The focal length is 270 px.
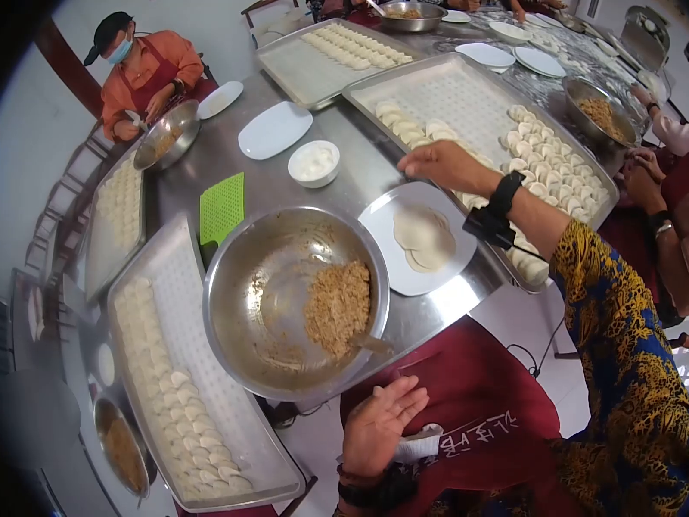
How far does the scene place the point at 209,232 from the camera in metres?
0.519

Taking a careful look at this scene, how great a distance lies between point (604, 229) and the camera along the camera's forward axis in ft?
1.567

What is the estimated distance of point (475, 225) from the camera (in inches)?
11.72

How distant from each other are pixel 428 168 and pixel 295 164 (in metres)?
0.257

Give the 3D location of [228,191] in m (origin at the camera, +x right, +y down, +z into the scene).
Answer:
(-0.266, -0.152, 0.551)

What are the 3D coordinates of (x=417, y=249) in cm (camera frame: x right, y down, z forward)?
(11.2, -1.4, 39.5)

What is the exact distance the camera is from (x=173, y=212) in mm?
678

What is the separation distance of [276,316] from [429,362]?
0.953ft

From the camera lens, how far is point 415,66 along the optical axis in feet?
1.832

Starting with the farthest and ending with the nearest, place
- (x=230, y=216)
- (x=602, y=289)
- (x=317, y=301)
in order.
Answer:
1. (x=230, y=216)
2. (x=317, y=301)
3. (x=602, y=289)

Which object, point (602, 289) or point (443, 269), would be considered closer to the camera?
point (602, 289)

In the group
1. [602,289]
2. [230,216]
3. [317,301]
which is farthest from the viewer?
[230,216]

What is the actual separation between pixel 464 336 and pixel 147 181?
1.041 metres

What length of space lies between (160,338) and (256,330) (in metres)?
0.264

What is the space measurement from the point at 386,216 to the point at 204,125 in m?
0.687

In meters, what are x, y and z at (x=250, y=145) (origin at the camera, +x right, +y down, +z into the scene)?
(-0.228, -0.267, 0.561)

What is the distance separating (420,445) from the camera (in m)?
0.280

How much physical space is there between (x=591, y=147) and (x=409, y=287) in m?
0.670

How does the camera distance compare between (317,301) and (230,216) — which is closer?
(317,301)

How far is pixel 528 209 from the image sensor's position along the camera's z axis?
0.788 feet

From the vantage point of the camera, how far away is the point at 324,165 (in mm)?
461

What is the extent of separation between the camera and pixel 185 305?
472 millimetres
